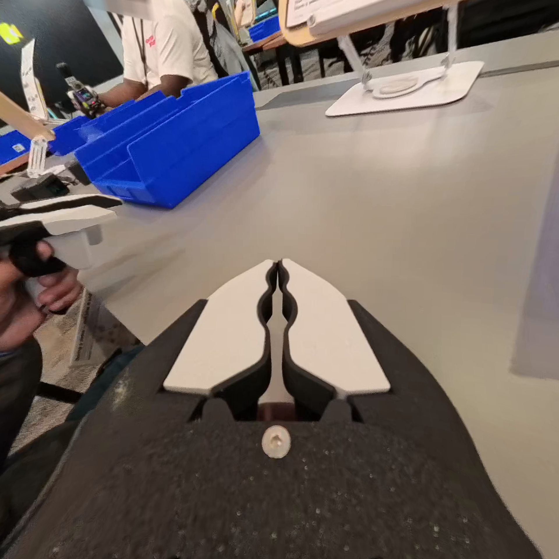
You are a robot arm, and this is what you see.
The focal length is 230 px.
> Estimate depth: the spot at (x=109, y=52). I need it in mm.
Around 2974 mm
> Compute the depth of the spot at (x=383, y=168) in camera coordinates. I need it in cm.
Around 28.9 cm
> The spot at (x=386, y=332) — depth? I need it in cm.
Around 8.1 cm
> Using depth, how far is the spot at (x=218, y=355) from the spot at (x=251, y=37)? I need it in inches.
Around 133.5 in
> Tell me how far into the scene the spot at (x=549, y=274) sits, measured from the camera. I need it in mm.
Around 154 mm
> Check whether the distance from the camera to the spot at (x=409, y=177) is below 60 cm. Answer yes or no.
Yes
